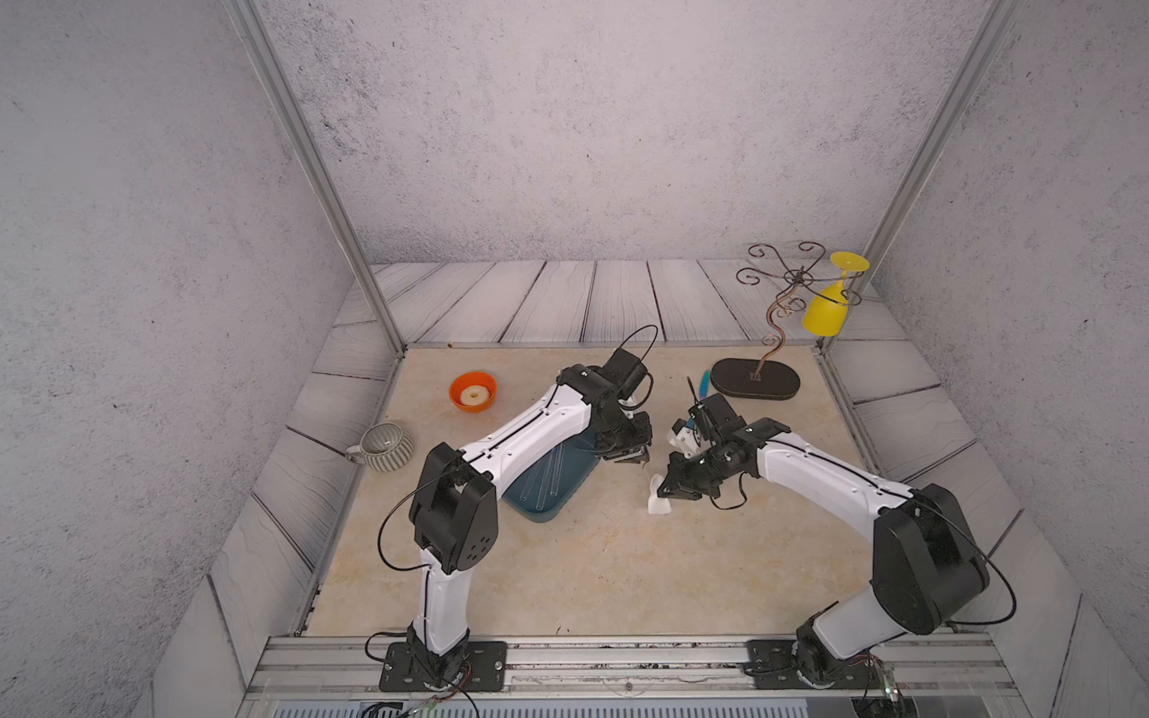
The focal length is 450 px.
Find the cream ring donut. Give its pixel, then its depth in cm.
(471, 395), 107.7 cm
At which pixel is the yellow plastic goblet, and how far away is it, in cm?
(826, 314), 98.8 cm
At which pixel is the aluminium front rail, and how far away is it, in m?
(628, 668), 0.756 m
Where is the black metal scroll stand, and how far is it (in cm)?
(766, 379), 112.9 cm
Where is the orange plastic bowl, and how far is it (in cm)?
(472, 391), 108.6 cm
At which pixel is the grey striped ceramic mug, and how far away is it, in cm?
(375, 449), 100.8 cm
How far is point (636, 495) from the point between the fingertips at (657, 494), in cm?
11.3
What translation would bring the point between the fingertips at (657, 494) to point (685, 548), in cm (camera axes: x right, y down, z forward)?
5.9, 11.4, 3.4
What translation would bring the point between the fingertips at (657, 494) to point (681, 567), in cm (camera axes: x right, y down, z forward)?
4.6, 14.1, 1.0
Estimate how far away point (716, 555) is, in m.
0.874
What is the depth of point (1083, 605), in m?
0.629
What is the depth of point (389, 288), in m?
1.134
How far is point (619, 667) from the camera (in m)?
0.758
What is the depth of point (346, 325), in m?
1.029
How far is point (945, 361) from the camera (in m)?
0.862
